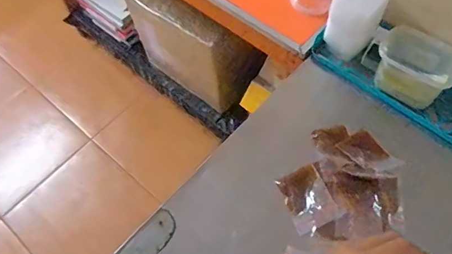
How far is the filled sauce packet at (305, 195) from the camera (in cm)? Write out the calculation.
Endpoints: (288, 174), (320, 228)
Real size ≈ 9.9 cm
Apparent size = √((320 - 288)² + (228 - 174)²) = 63 px
Focal length ≈ 420 px
Distance from the camera = focal length × real size / apparent size = 420 × 9.9 / 63 = 66.0 cm
